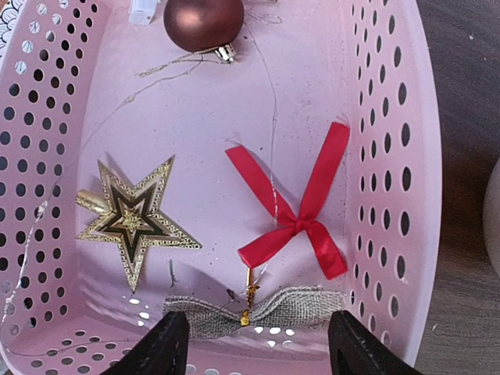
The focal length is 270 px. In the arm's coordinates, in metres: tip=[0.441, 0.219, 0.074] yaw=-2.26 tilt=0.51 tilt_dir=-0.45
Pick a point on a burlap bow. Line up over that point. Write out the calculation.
Burlap bow: pixel (298, 306)
Going straight down, the gripper lands at: (271, 285)
Error right in the image ≈ 0.016 m
Error up in the image ≈ -0.013 m
Image right, in the arm's axes = (cos(yaw), sin(yaw)) = (cos(-2.26), sin(-2.26)) = (-0.636, -0.772)
Image up, in the arm's axes = (-sin(yaw), cos(yaw)) = (0.772, -0.636)
Move = error right × image right + error up × image up = 0.016 × (-0.636, -0.772) + (-0.013) × (0.772, -0.636) = (-0.020, -0.004) m
Goal = tip + move = (0.441, 0.219) + (-0.020, -0.004) = (0.421, 0.215) m
Length of the move = √((-0.020)² + (-0.004)²) = 0.02040 m
Lined up before the move (within 0.02 m)? 0.02040 ≥ 0.02, so no
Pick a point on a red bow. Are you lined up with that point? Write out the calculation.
Red bow: pixel (266, 246)
Going straight down, the gripper lands at: (271, 285)
Error right in the image ≈ -0.002 m
Error up in the image ≈ 0.026 m
Image right, in the arm's axes = (cos(yaw), sin(yaw)) = (cos(-2.26), sin(-2.26)) = (-0.636, -0.772)
Image up, in the arm's axes = (-sin(yaw), cos(yaw)) = (0.772, -0.636)
Move = error right × image right + error up × image up = -0.002 × (-0.636, -0.772) + 0.026 × (0.772, -0.636) = (0.021, -0.015) m
Goal = tip + move = (0.441, 0.219) + (0.021, -0.015) = (0.462, 0.204) m
Length of the move = √(0.021² + (-0.015)²) = 0.026 m
Lined up (within 0.02 m)? 0.026 ≥ 0.02, so no
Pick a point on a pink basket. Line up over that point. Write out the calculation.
Pink basket: pixel (348, 60)
Going straight down, the gripper lands at: (271, 285)
Error right in the image ≈ 0.053 m
Error up in the image ≈ 0.136 m
Image right, in the arm's axes = (cos(yaw), sin(yaw)) = (cos(-2.26), sin(-2.26)) = (-0.636, -0.772)
Image up, in the arm's axes = (-sin(yaw), cos(yaw)) = (0.772, -0.636)
Move = error right × image right + error up × image up = 0.053 × (-0.636, -0.772) + 0.136 × (0.772, -0.636) = (0.071, -0.127) m
Goal = tip + move = (0.441, 0.219) + (0.071, -0.127) = (0.512, 0.092) m
Length of the move = √(0.071² + (-0.127)²) = 0.145 m
Lined up before the move (within 0.02 m)? 0.145 ≥ 0.02, so no
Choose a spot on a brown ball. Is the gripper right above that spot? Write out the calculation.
Brown ball: pixel (198, 25)
Going straight down, the gripper lands at: (271, 285)
Error right in the image ≈ -0.032 m
Error up in the image ≈ 0.146 m
Image right, in the arm's axes = (cos(yaw), sin(yaw)) = (cos(-2.26), sin(-2.26)) = (-0.636, -0.772)
Image up, in the arm's axes = (-sin(yaw), cos(yaw)) = (0.772, -0.636)
Move = error right × image right + error up × image up = -0.032 × (-0.636, -0.772) + 0.146 × (0.772, -0.636) = (0.133, -0.068) m
Goal = tip + move = (0.441, 0.219) + (0.133, -0.068) = (0.574, 0.151) m
Length of the move = √(0.133² + (-0.068)²) = 0.149 m
Lined up (within 0.02 m)? 0.149 ≥ 0.02, so no
